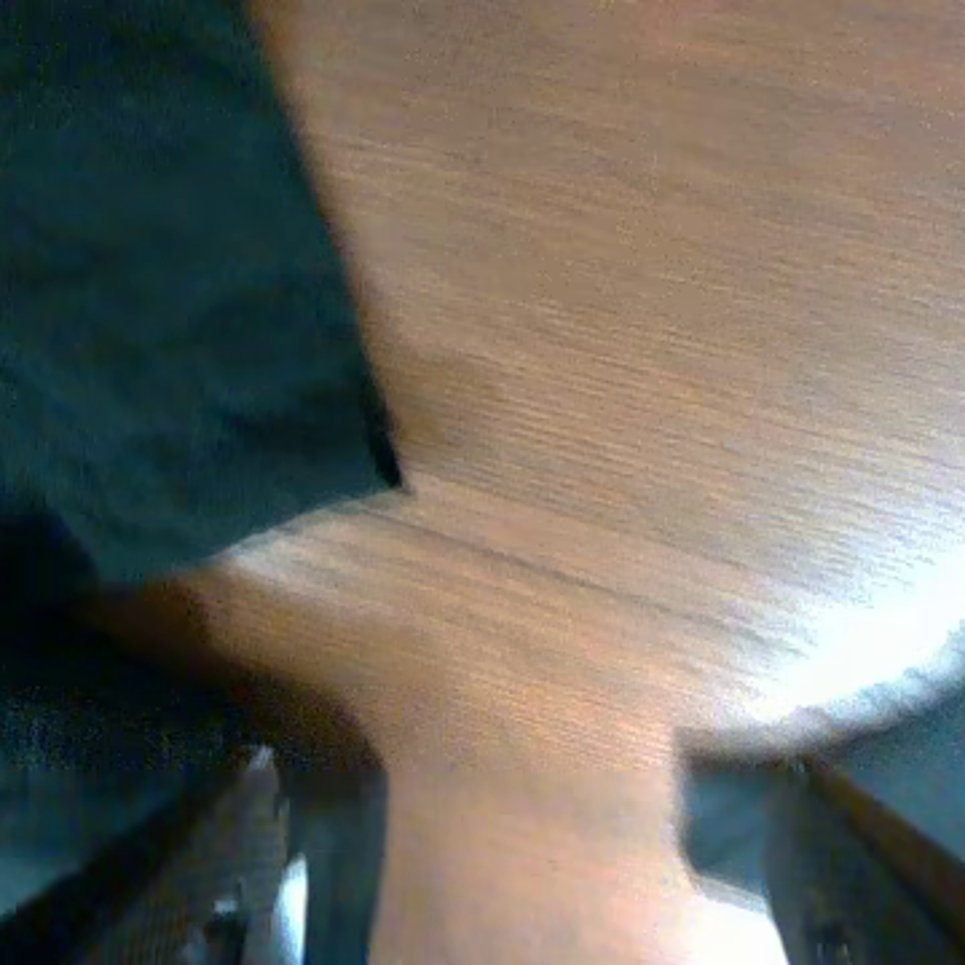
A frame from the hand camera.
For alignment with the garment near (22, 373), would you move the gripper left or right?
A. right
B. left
B
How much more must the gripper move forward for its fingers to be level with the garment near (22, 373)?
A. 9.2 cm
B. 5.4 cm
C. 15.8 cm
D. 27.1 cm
C
